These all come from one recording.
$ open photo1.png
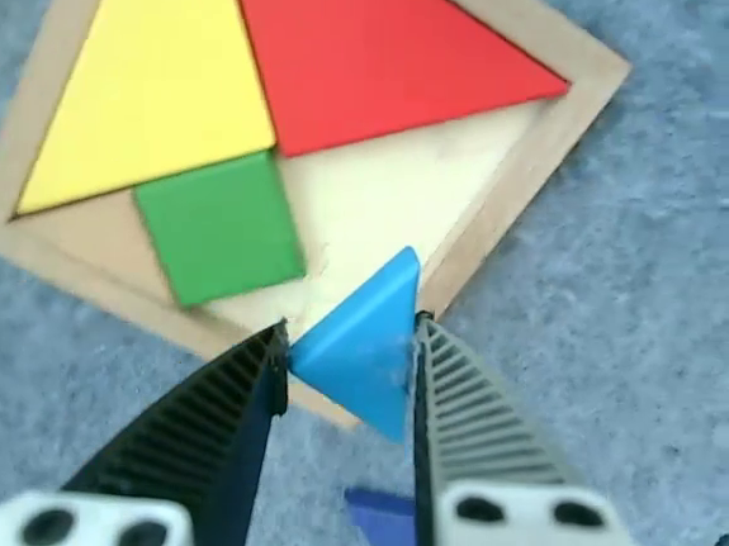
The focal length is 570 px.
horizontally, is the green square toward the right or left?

left

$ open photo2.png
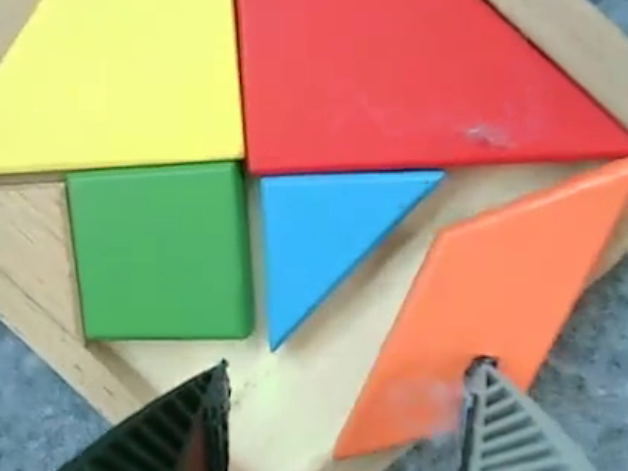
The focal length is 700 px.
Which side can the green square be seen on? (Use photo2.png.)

left

